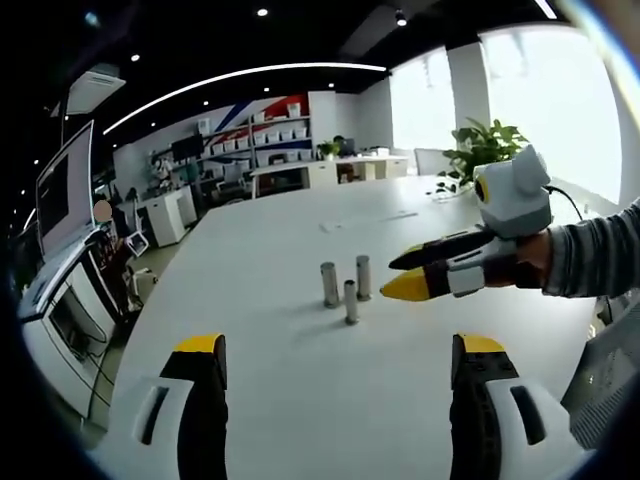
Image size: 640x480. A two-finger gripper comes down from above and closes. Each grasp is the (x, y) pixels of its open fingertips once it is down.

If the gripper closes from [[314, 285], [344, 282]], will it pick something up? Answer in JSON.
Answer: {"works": true}

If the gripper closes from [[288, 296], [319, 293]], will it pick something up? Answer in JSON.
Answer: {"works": false, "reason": "misses"}

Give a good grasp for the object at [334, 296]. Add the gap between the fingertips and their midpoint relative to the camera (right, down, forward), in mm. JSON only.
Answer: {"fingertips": [[315, 286], [344, 283]], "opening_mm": 40, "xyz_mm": [-5, 55, 282]}

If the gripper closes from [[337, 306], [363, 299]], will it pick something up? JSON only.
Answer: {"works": true}

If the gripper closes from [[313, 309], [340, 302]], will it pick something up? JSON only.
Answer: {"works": false, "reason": "finger_hits_object"}

